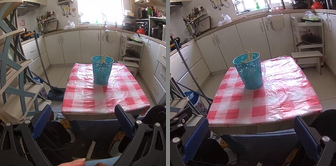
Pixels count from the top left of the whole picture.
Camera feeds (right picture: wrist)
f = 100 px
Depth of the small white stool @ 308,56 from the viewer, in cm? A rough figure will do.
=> 103 cm
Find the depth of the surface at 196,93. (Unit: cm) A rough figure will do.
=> 93 cm
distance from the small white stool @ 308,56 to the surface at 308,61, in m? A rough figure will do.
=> 0.08 m
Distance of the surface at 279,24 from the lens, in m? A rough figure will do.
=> 1.12 m
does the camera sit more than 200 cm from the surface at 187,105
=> No
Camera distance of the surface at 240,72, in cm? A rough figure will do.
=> 48 cm
